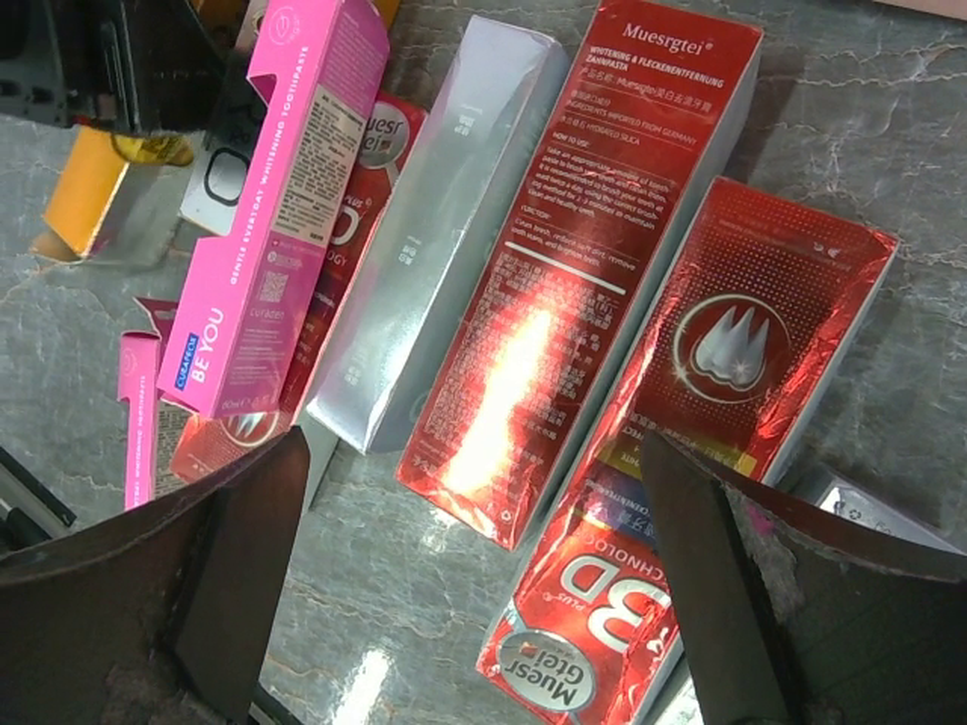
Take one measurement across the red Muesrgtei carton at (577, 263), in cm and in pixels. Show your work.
True span ≈ 5.8 cm
Edges: (502, 231), (652, 296)
Apparent span = √((652 - 502)² + (296 - 231)²) = 163 px
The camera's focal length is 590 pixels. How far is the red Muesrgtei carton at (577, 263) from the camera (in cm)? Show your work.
Depth = focal length · true span / apparent span = 590 · 5.8 / 163 = 21.0 cm
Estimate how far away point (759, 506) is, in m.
0.093
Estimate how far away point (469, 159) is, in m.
0.215
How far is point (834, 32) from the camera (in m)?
0.210
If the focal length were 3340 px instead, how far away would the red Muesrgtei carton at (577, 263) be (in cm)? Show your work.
Depth = focal length · true span / apparent span = 3340 · 5.8 / 163 = 118.8 cm
